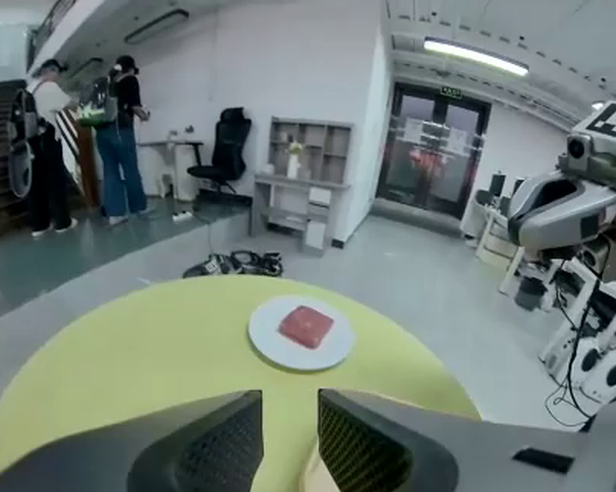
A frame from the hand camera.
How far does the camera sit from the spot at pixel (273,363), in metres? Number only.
0.256
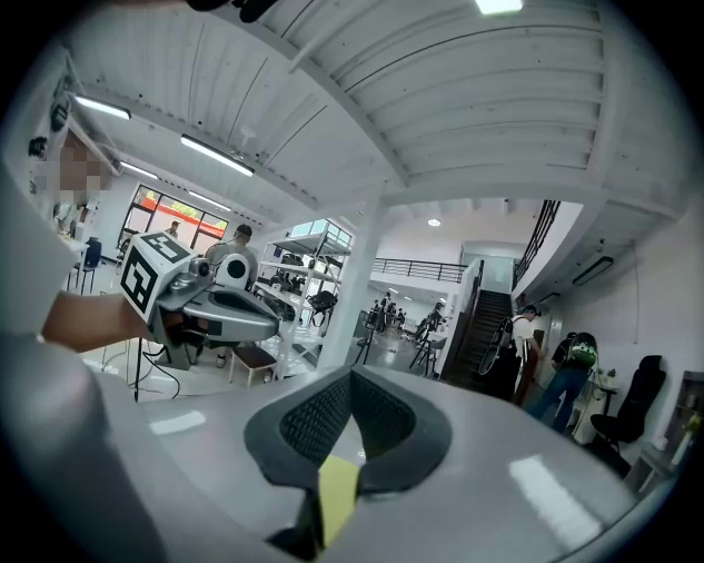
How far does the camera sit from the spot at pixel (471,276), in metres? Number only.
3.264
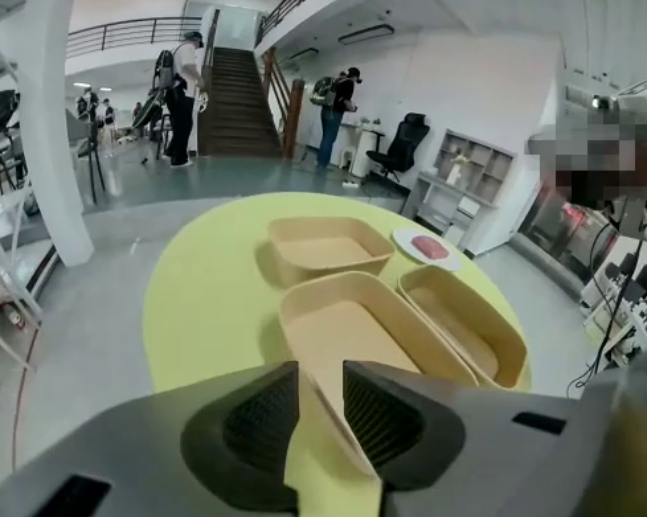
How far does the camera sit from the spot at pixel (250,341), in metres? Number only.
0.165
